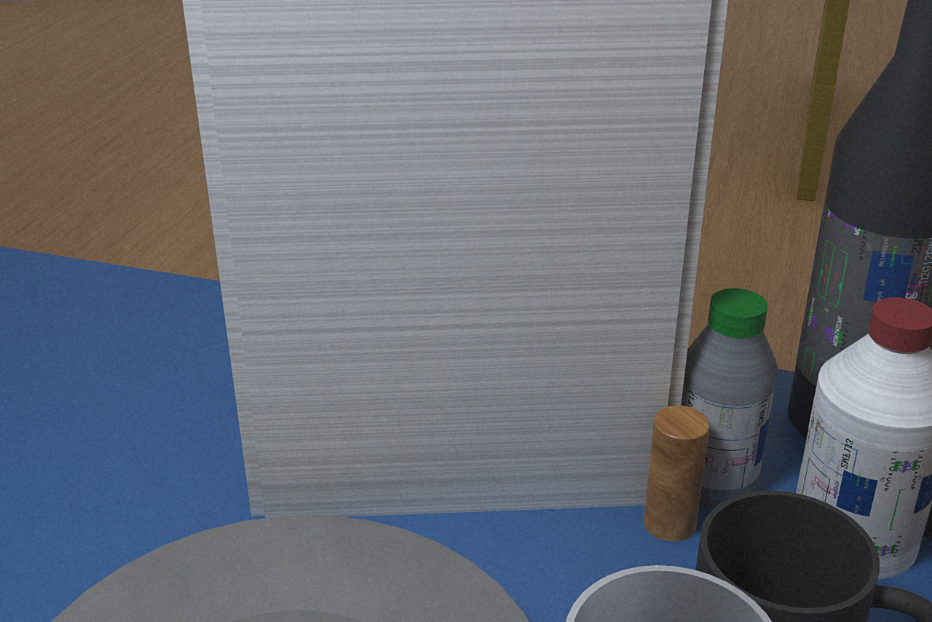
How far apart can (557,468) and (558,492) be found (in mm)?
18

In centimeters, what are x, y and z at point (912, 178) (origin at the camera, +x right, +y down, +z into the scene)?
(23.4, -6.9, 60.7)

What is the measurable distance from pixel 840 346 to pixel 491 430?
0.695 feet

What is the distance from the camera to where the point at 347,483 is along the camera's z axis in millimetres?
648

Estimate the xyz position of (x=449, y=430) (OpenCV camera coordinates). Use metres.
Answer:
(-0.009, 0.065, 0.632)

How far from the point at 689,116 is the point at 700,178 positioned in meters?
0.035

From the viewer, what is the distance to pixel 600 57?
0.525 m

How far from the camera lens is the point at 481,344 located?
60.3cm

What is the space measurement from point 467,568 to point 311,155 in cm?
22.5

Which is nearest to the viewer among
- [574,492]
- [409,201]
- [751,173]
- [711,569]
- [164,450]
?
[711,569]

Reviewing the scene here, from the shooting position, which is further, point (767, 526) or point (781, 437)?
point (781, 437)

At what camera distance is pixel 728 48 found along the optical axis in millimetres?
3138

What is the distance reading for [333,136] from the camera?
53.8 cm

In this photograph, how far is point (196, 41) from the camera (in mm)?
515

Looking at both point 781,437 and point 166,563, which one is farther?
point 781,437

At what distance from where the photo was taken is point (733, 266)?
2129mm

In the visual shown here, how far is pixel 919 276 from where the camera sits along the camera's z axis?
63.8 centimetres
